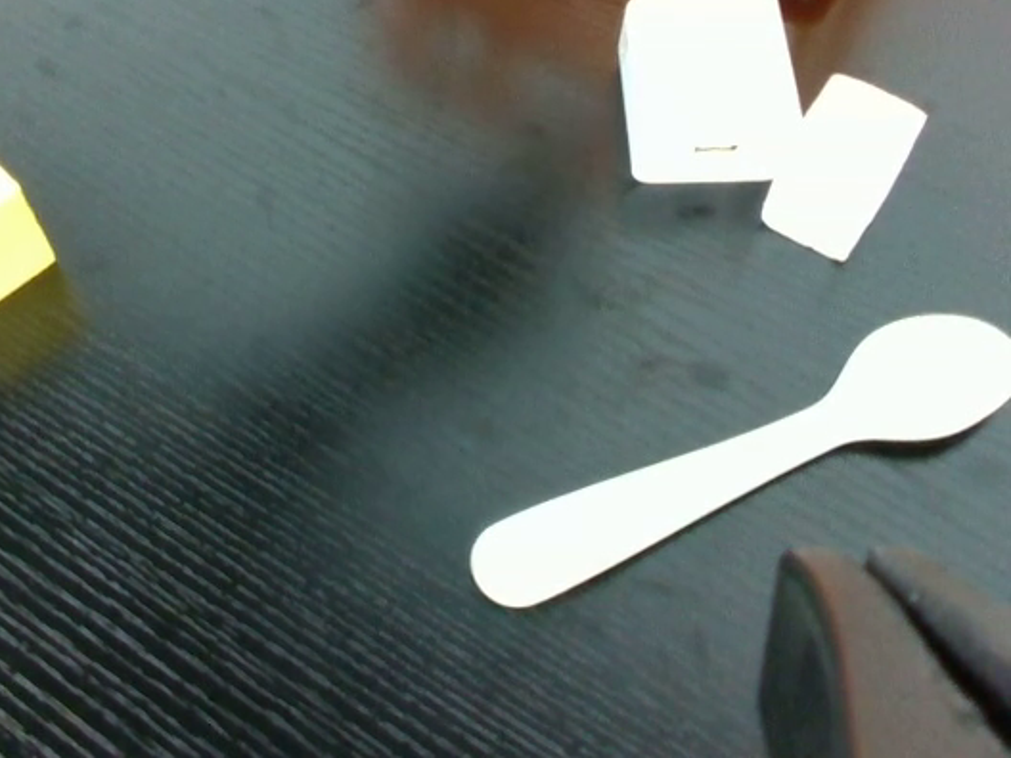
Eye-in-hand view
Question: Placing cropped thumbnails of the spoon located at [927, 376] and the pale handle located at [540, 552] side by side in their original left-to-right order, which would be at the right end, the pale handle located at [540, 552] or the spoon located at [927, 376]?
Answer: The spoon.

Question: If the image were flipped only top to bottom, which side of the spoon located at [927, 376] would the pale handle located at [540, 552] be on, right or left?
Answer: Left.

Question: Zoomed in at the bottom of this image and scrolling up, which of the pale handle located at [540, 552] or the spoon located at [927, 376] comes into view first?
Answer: The pale handle.

